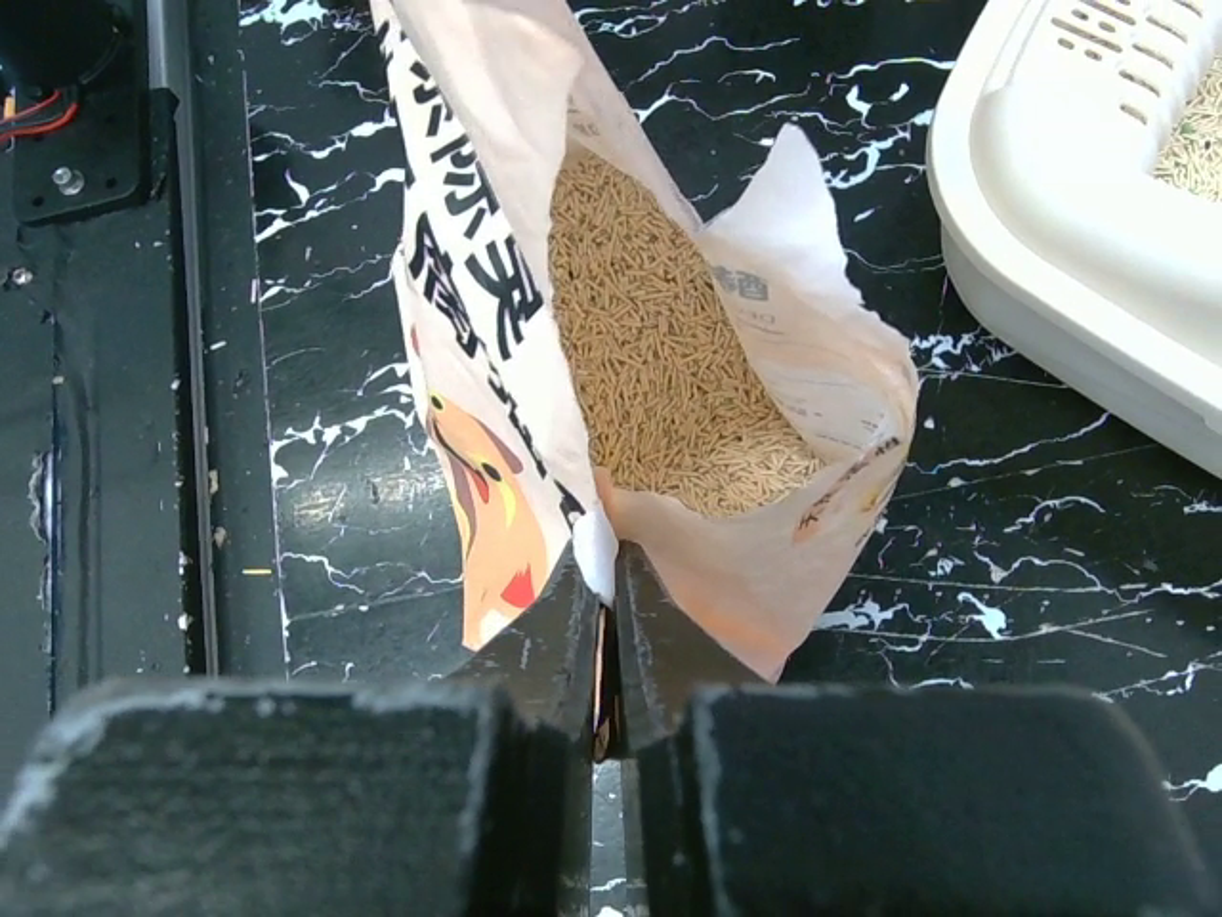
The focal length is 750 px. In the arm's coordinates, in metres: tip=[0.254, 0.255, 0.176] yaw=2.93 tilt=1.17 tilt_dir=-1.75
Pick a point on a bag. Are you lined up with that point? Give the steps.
Bag: at (478, 310)
Where the gripper would land if it went straight down: (609, 564)
Error right in the picture ≈ -0.022 m
Error up in the picture ≈ 0.043 m
Picture right, in the arm's axes = (cos(yaw), sin(yaw)) = (cos(2.93), sin(2.93)) = (-0.978, 0.210)
Picture up, in the arm's axes = (-sin(yaw), cos(yaw)) = (-0.210, -0.978)
Move = error right × picture right + error up × picture up = -0.022 × (-0.978, 0.210) + 0.043 × (-0.210, -0.978) = (0.012, -0.047) m
New position = tip + move = (0.254, 0.255) + (0.012, -0.047) = (0.266, 0.208) m
Length of the move = √(0.012² + (-0.047)²) = 0.049 m
Lined up (within 0.02 m)? 0.049 ≥ 0.02, so no
